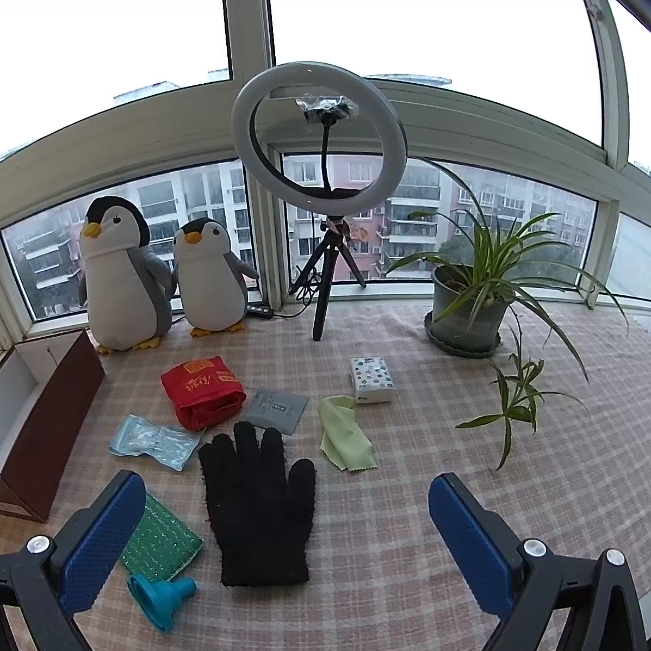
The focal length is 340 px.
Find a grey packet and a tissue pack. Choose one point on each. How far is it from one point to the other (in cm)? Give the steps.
Grey packet: at (277, 410), depth ≈ 46.1 cm
Tissue pack: at (372, 380), depth ≈ 45.9 cm
Offset across the image ≈ 13.9 cm
Depth offset = 46.1 − 45.9 = 0.2 cm
Total distance = √(offset across the image² + depth offset²) = √(13.9² + 0.2²) = 13.9 cm
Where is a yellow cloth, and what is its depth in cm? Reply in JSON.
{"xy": [345, 434], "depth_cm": 40.7}
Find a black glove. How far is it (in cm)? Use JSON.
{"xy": [260, 505], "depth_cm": 33.1}
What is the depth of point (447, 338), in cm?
52.9
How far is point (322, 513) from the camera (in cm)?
34.2
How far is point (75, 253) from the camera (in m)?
0.630
